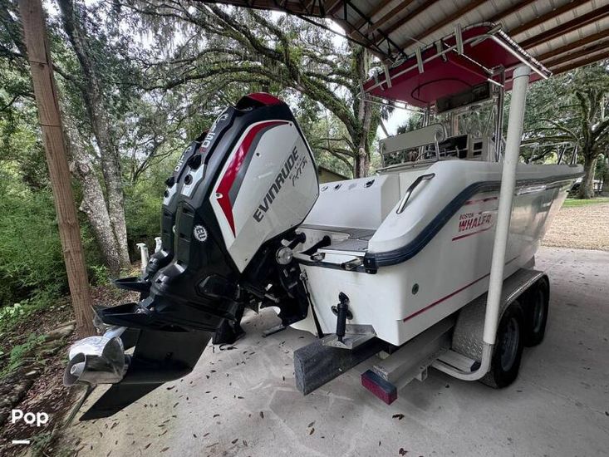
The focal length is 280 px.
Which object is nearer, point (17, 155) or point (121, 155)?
point (17, 155)

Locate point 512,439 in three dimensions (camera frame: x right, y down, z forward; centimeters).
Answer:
(119, 121, 160)

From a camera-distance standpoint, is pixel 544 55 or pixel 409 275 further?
pixel 544 55

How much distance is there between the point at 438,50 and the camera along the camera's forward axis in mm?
2328

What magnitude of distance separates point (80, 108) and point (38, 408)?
5481mm

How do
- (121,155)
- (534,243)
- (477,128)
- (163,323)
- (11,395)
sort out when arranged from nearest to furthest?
(163,323)
(11,395)
(534,243)
(477,128)
(121,155)

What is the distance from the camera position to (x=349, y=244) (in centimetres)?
169

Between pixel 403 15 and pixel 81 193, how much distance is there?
19.2ft

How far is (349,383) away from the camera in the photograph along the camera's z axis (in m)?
2.17

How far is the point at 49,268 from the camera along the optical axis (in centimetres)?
428

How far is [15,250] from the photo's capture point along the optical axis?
157 inches

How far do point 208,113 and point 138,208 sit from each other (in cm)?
316

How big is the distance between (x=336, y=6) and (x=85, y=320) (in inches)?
154

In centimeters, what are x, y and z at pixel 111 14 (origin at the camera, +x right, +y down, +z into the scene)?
(-337, -374, 488)

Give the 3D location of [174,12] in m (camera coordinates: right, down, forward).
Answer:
(-2.73, -4.54, 5.88)

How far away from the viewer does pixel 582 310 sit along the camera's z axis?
3.14 meters

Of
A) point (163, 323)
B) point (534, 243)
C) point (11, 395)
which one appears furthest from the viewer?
point (534, 243)

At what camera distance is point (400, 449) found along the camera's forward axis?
1.58m

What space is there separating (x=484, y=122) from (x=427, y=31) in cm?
127

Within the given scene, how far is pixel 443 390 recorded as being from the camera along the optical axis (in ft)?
6.63

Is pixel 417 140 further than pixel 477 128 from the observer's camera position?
No

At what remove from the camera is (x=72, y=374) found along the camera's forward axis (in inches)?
43.3

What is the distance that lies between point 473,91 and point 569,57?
1588 millimetres
